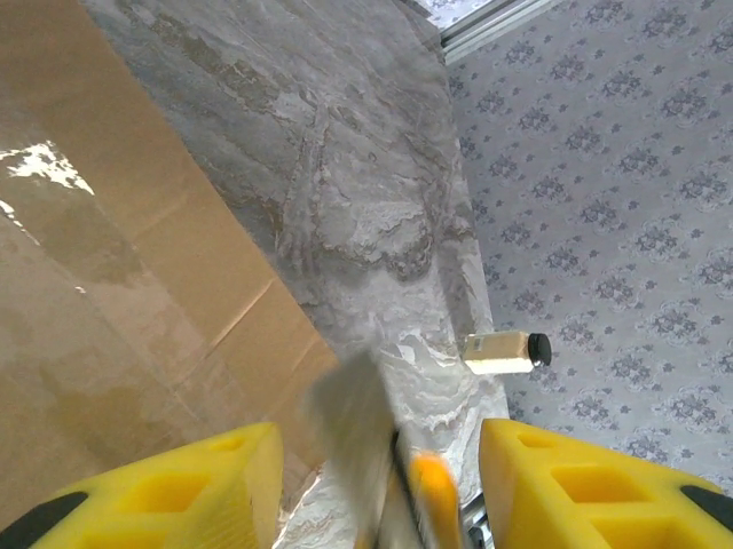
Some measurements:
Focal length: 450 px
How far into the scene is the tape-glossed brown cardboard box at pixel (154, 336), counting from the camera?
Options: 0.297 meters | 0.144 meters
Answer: 0.144 meters
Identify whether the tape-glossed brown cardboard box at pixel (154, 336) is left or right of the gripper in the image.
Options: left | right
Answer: left
